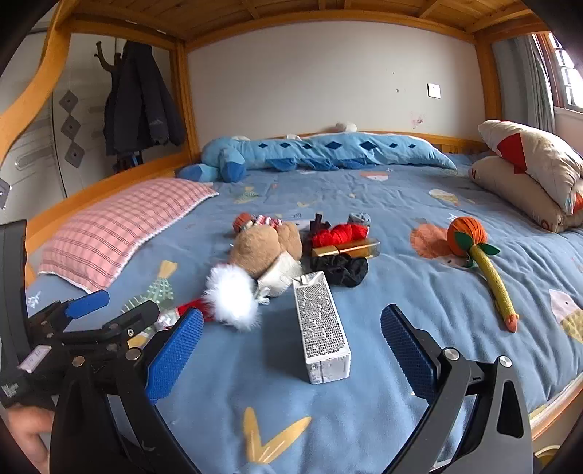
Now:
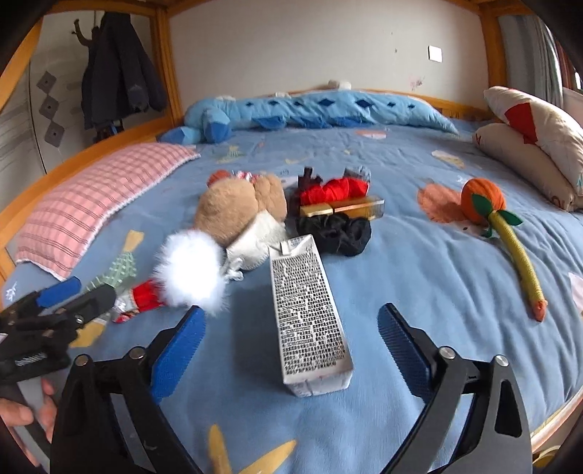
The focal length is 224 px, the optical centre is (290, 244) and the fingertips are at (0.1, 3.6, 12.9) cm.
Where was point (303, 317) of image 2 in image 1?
[318, 324]
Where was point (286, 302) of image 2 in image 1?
[306, 314]
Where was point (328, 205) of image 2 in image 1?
[335, 247]
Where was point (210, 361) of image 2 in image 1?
[245, 360]
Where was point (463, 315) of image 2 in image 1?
[439, 330]
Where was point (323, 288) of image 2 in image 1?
[331, 306]
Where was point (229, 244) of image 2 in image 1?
[258, 276]
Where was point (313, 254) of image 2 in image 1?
[323, 284]
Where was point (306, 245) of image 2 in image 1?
[319, 278]
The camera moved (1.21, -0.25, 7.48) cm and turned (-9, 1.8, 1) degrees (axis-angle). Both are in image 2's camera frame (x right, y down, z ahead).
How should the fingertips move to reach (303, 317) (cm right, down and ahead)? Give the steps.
In image 1: (318, 324)
Lens distortion: small
With the camera's turn undone = (318, 324) rotated by (9, -1.8, -1) degrees = (311, 286)
Shift in y = 286 - 317 = -31 px
Pixels from centre = 286 - 244 = 42 px
Depth = (focal length × move down - pixels from centre × move ahead) / shift = (224 × (-0.25) - 42 × 7.48) / (-31) = (-56 - 314.16) / (-31) = -370.16 / (-31) = 11.9 cm
Right of the camera = (x - centre x) × depth / focal length = (303 - 290) × 11.9 / 224 = 0.7 cm
Down from the camera = (y - centre y) × depth / focal length = (317 - 244) × 11.9 / 224 = 3.9 cm
From the fingertips = (right, down, depth) - fingertips = (0.7, 3.9, 11.9) - (0.1, 3.6, 12.9) = (0.6, 0.3, -1.0) cm
Would the fingertips close on that exact spot? yes
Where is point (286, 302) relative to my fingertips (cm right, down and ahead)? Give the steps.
In image 1: (306, 314)
Lens distortion: too large to triangulate
Depth by eye ≈ 13.5 cm
Right of the camera = (x - centre x) × depth / focal length = (286 - 290) × 13.5 / 224 = -0.2 cm
Down from the camera = (y - centre y) × depth / focal length = (302 - 244) × 13.5 / 224 = 3.5 cm
From the fingertips = (right, down, depth) - fingertips = (-0.2, 3.5, 13.5) - (0.1, 3.6, 12.9) = (-0.3, -0.1, 0.6) cm
Would the fingertips close on that exact spot? maybe
